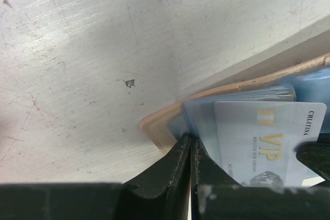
left or right for the white credit card @ (265, 138)
=> Right
